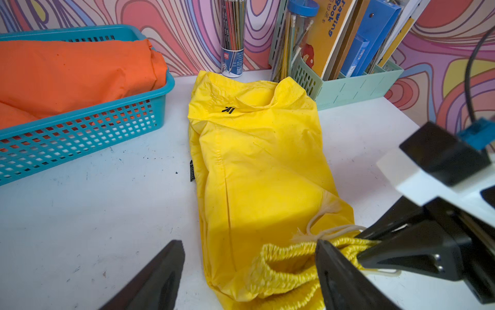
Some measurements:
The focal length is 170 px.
Query: Say whether the basket at 73,131 is less than 500mm from the pincer tips.
Result: Yes
Query: Say whether the fabric at 265,184 is less than 300mm from the pincer tips.
Result: Yes
